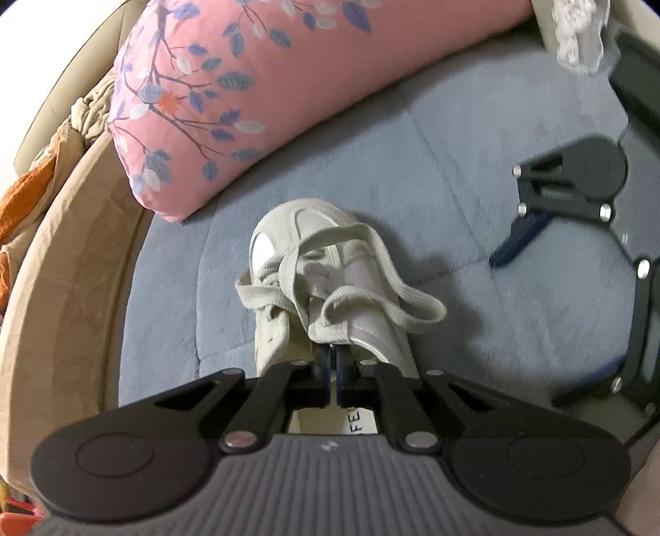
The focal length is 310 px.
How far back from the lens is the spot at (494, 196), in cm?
21.4 centimeters from the camera.
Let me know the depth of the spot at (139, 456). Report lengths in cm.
Its depth is about 4.7 centimeters.
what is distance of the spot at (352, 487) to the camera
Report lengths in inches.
Its depth is about 1.8 inches.
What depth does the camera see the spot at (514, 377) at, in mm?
It's about 162 millimeters away.
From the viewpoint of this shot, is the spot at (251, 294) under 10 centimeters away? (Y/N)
N
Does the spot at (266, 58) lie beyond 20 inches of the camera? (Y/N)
N
